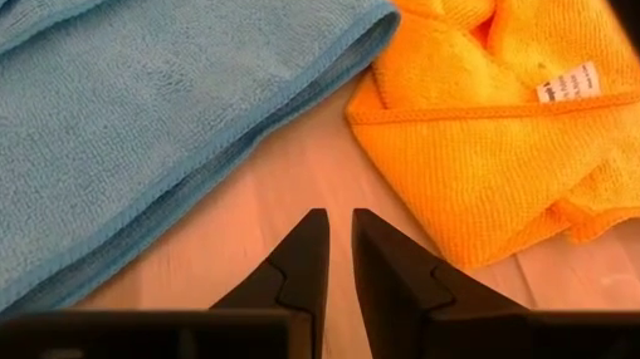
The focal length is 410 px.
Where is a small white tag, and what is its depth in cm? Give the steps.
Position in the image: (576, 84)
Edge pixels: (537, 87), (598, 78)
Size in the image = √((598 - 537)² + (87 - 78)²) = 62 px
Real size ≈ 2.6 cm
Distance from the camera = focal length · real size / size in the image = 410 · 2.6 / 62 = 17.2 cm
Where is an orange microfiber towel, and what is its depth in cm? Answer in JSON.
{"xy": [519, 137], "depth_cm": 14.9}
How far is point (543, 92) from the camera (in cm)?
16.1
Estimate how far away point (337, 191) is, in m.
0.15
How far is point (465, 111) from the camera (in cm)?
15.1
